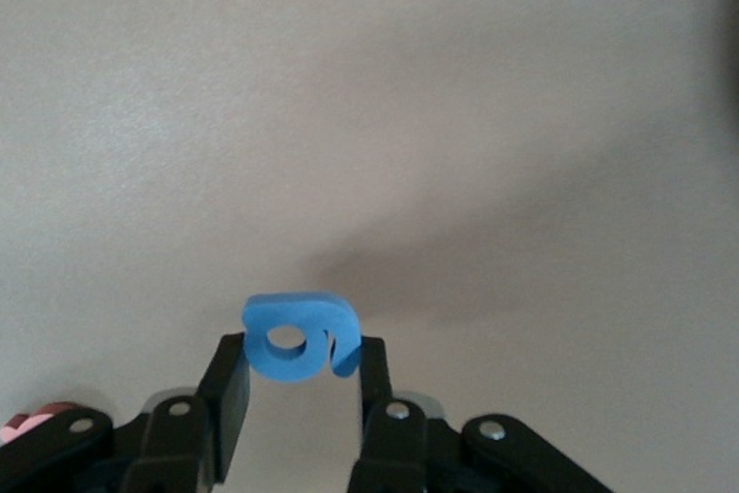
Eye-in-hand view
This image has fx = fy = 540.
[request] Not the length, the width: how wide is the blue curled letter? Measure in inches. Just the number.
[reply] 1.3
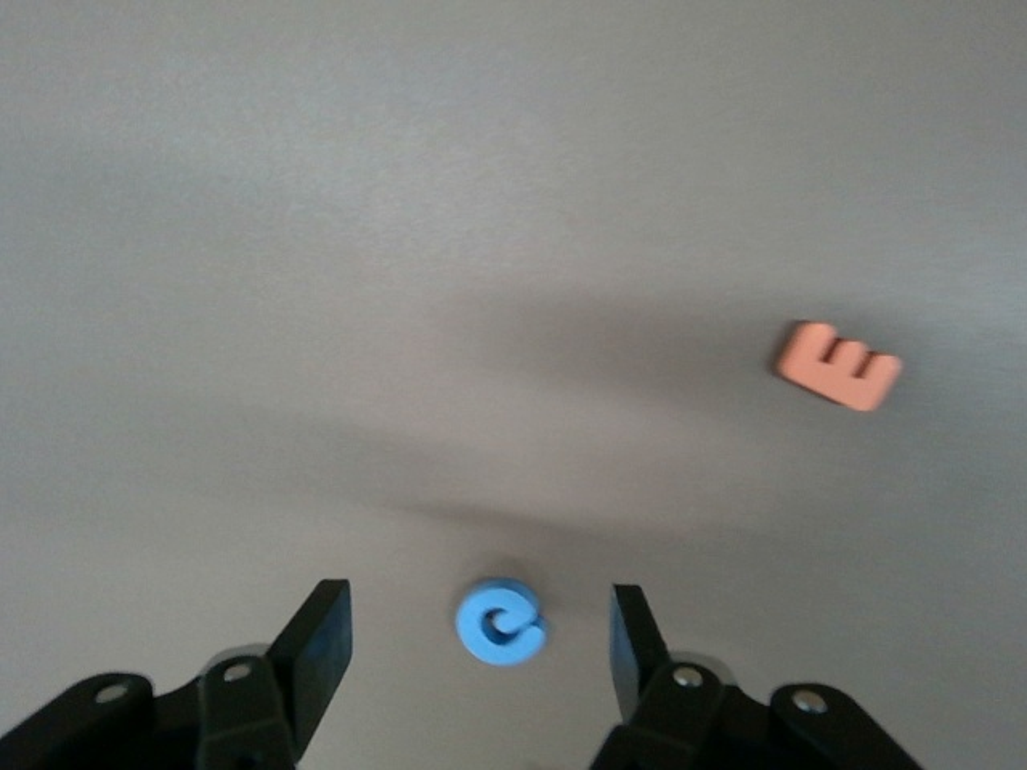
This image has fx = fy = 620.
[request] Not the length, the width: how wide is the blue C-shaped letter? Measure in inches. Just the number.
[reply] 1.3
